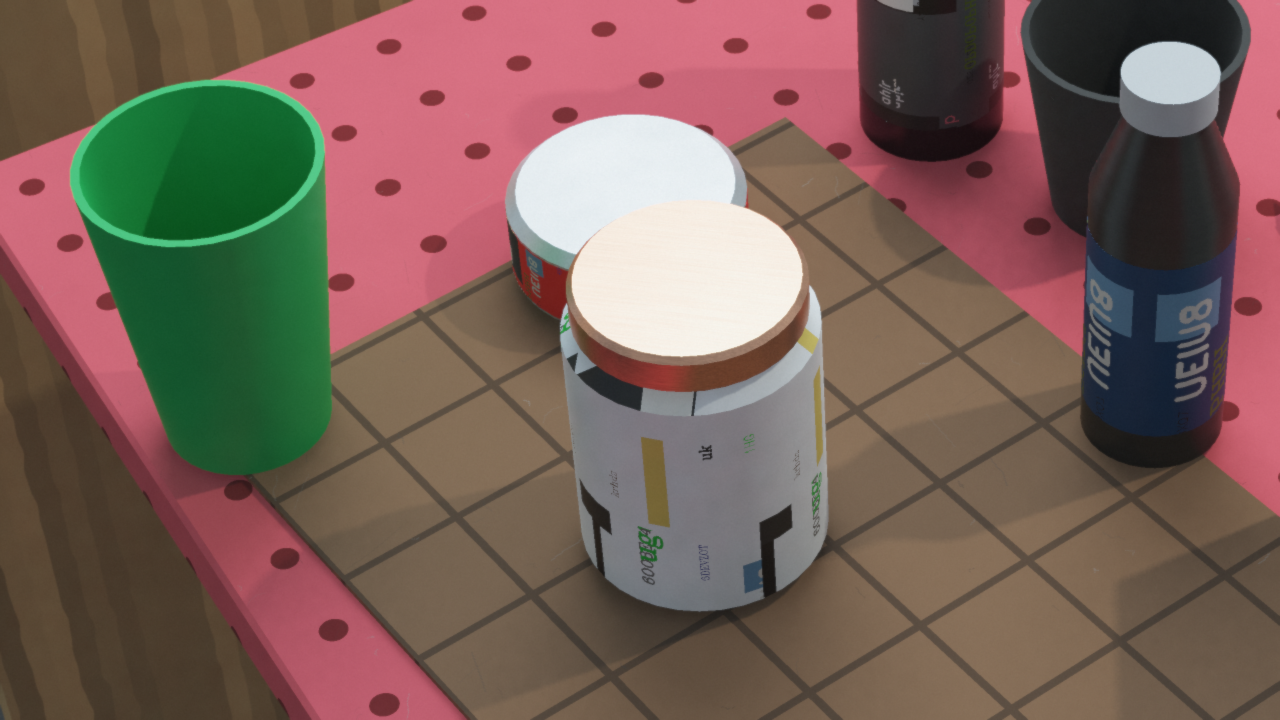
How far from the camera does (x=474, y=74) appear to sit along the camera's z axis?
129.7 cm

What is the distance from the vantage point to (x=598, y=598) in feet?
3.597

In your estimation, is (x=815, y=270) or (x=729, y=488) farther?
(x=815, y=270)

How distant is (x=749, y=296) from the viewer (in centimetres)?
102.8

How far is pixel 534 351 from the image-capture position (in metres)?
1.182

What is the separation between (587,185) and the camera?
119.0 cm

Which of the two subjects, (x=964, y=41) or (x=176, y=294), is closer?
(x=176, y=294)

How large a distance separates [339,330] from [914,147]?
8.69 inches

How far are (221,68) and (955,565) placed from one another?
0.553m

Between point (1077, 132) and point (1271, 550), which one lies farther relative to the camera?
point (1077, 132)

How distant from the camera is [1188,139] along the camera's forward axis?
3.407 ft

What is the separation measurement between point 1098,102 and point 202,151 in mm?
301

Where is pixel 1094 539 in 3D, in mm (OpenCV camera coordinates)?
(147, 58, 1101)

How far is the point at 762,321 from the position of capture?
3.345ft

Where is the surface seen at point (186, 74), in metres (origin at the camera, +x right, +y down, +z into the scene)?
(-0.202, -0.127, 1.516)

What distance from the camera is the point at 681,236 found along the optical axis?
1.049 meters

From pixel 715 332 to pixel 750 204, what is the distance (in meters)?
0.219
